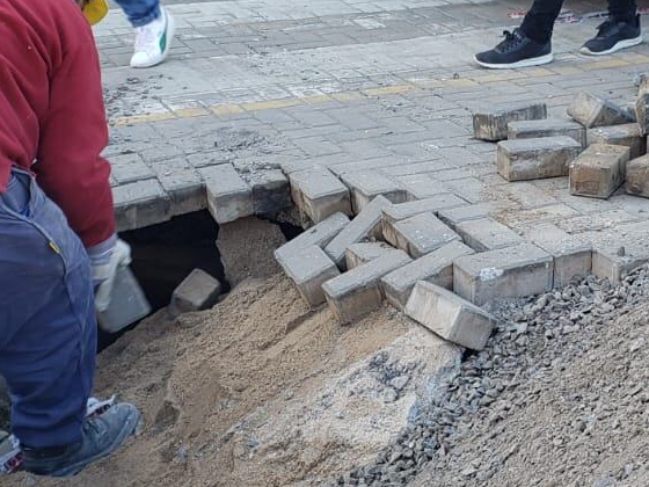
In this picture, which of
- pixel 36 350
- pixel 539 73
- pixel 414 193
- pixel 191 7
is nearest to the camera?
pixel 36 350

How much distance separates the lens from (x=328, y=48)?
688 cm

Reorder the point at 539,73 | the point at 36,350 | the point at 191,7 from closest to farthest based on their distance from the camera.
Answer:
the point at 36,350, the point at 539,73, the point at 191,7

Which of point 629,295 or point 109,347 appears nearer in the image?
point 629,295

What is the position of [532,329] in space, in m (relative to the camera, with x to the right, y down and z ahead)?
(0.59, 0.24, 3.85)

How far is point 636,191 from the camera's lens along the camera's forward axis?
15.1ft

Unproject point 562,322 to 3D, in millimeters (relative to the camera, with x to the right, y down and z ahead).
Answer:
(667, 224, 3828)

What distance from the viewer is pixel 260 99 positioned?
237 inches

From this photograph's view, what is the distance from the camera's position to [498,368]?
3.78 metres

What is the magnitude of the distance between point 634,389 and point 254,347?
147 cm

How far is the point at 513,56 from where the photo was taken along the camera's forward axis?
627 centimetres

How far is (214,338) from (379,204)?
70 cm

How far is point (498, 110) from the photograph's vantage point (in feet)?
17.7

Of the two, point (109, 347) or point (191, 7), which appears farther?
point (191, 7)

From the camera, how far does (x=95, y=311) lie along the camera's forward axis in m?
4.19

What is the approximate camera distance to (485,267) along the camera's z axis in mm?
3965

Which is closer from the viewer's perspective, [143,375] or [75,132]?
[75,132]

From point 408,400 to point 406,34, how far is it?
3.64m

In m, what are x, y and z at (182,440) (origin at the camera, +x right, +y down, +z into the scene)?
(-0.42, 0.59, 4.28)

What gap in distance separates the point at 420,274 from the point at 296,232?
3.54 feet

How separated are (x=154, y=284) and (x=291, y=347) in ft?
3.84

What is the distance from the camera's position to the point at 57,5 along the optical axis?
3.65 m

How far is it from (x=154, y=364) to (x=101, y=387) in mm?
194
